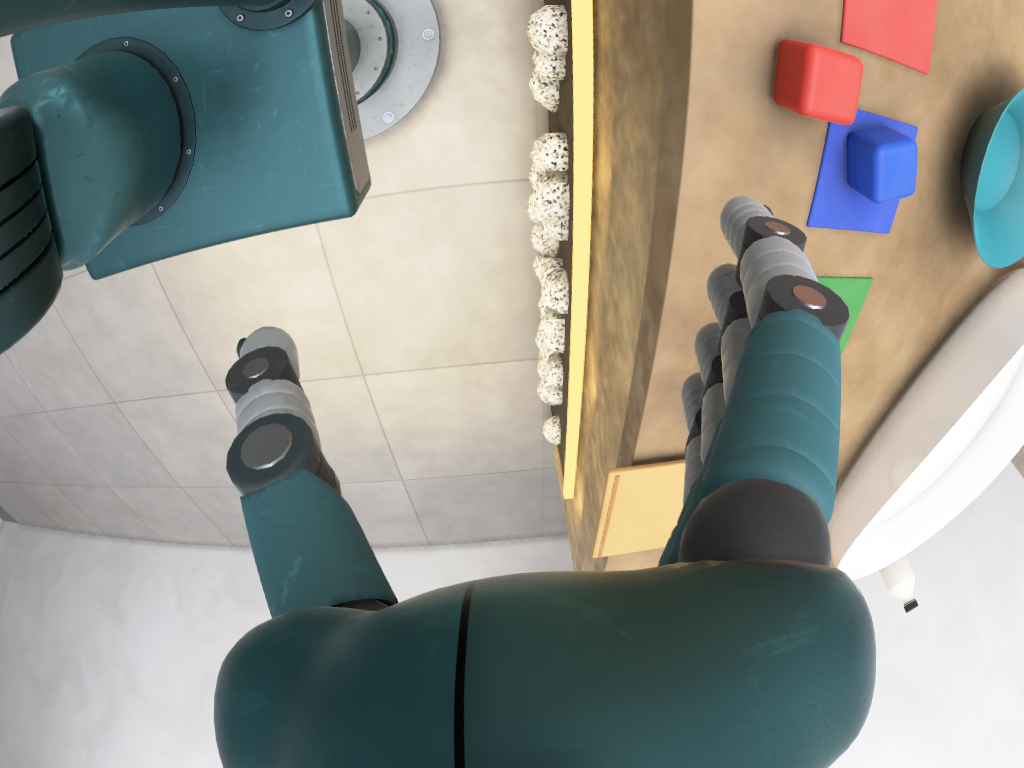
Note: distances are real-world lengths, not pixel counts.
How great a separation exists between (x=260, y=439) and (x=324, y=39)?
311 mm

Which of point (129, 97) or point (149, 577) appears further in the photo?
point (149, 577)

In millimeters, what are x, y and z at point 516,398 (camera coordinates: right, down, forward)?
(16, 51, 1636)

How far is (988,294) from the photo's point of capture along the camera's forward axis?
0.363 meters

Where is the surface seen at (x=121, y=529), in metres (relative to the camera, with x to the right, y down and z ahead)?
(-2.559, 0.953, 2.204)

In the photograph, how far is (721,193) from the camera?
1.005 ft

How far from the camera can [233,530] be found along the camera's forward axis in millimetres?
2177

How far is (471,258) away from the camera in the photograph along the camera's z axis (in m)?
1.254

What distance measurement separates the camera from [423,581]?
217.4 centimetres

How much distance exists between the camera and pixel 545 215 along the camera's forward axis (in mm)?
804

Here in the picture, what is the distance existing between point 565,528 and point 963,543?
1929mm

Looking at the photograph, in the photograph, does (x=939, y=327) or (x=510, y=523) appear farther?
(x=510, y=523)

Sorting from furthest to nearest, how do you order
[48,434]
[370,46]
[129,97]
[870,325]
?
[48,434], [370,46], [870,325], [129,97]

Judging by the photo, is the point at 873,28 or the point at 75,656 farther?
the point at 75,656

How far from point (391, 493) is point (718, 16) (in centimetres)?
202.0

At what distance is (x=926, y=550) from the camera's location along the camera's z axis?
1221mm

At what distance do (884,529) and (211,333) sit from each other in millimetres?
1956

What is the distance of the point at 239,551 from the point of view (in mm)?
2280

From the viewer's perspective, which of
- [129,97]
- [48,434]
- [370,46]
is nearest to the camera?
[129,97]

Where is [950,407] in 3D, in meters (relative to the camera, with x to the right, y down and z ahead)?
(0.535, 0.029, 0.392)

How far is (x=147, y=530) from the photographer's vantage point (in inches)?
86.57

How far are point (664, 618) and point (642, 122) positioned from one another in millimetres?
490

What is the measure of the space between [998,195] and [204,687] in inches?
120.97
